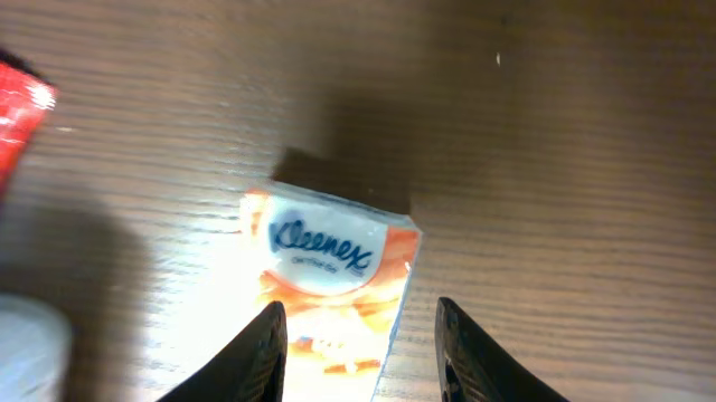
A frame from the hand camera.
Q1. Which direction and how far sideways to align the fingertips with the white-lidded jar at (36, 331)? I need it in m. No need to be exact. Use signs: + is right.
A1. -0.11

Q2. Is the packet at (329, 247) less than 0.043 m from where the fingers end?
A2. Yes

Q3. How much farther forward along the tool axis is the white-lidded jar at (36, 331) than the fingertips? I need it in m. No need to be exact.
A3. 0.02

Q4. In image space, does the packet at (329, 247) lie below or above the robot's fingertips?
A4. Above

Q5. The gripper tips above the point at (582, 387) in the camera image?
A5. Yes

